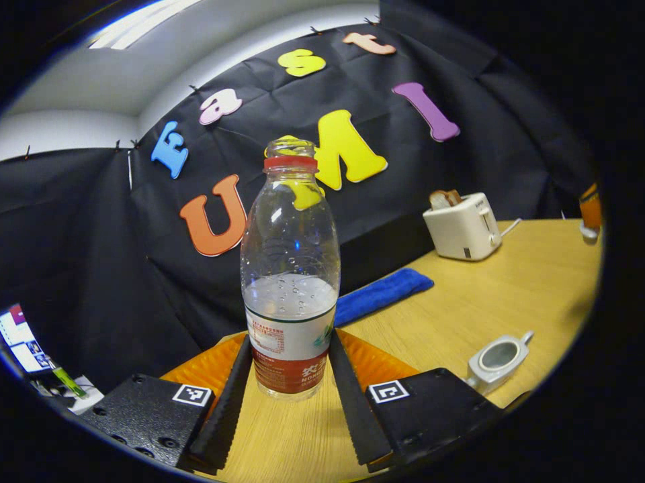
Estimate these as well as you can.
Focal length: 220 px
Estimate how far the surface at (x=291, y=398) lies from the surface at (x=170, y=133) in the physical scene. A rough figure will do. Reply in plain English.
Measured in 3D, the distance from the surface at (x=170, y=133) to the surface at (x=291, y=398) is 48 inches.
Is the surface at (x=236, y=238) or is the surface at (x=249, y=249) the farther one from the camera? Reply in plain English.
When the surface at (x=236, y=238) and the surface at (x=249, y=249) are compared by camera distance, the farther is the surface at (x=236, y=238).
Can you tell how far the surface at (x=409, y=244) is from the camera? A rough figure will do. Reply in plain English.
By my estimate, the surface at (x=409, y=244) is 24 inches from the camera.
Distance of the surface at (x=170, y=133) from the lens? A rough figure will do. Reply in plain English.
In camera coordinates, the surface at (x=170, y=133) has a depth of 29 inches.
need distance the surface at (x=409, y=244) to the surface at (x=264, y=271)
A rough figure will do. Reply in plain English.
The 3D distance between the surface at (x=409, y=244) and the surface at (x=264, y=271) comes to 24 inches.
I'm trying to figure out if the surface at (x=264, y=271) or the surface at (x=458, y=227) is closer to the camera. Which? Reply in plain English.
When the surface at (x=264, y=271) and the surface at (x=458, y=227) are compared by distance to the camera, the closer is the surface at (x=264, y=271).
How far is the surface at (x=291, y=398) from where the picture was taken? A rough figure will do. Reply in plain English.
The z-distance from the camera to the surface at (x=291, y=398) is 5 inches.
